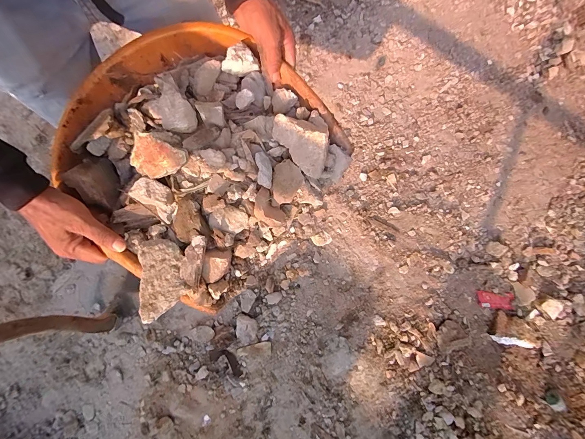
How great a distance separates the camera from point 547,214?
3.754 feet

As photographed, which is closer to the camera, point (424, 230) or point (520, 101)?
point (424, 230)

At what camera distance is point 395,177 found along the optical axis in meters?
1.145

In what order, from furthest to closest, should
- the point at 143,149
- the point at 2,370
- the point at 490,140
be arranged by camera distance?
the point at 490,140 → the point at 2,370 → the point at 143,149

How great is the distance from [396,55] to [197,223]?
4.144 feet

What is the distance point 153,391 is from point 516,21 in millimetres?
2112

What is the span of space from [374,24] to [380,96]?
0.349 metres

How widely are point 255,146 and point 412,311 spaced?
2.859 ft

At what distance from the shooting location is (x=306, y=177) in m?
0.459

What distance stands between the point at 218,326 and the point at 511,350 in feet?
3.524

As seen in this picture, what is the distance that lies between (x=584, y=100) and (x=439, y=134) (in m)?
0.661

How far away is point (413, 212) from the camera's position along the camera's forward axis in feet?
3.593

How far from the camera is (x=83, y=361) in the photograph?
970mm

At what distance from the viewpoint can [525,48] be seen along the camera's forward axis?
1256mm

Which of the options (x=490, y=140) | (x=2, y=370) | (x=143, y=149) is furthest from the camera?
(x=490, y=140)

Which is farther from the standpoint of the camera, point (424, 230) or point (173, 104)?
point (424, 230)

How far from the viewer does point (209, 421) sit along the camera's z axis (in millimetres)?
963

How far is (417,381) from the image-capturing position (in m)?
0.983

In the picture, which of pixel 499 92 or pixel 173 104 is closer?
pixel 173 104

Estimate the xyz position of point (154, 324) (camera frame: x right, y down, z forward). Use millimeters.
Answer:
(-499, 378, 1017)

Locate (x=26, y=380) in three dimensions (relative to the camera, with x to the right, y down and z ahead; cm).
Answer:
(-87.9, 53.1, 93.4)

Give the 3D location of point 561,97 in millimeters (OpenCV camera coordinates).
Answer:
(1177, -532, 1234)

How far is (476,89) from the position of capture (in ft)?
4.007
